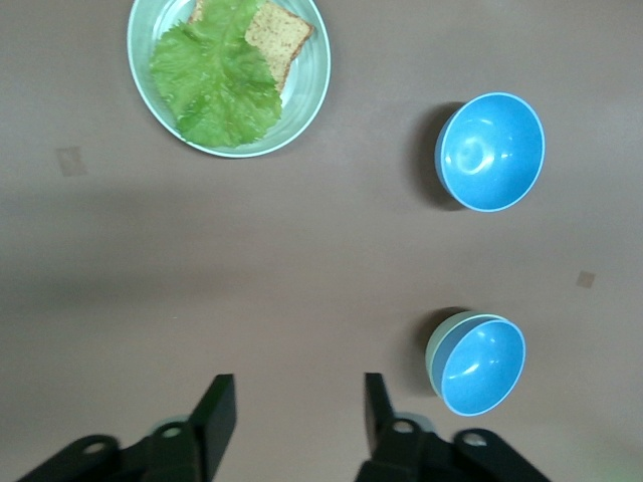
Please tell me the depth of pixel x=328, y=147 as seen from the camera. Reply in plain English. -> The image puts pixel x=328, y=147 at a depth of 45.5 centimetres.
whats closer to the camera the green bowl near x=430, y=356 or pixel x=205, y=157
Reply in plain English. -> Between the green bowl near x=430, y=356 and pixel x=205, y=157, the one more in the foreground is pixel x=205, y=157.
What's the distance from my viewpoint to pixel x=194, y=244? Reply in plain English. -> Seen from the camera, pixel x=194, y=244 lies at a depth of 44.5 centimetres.
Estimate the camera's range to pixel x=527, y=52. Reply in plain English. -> In this image, the depth of pixel x=527, y=52 is roughly 48.5 centimetres.
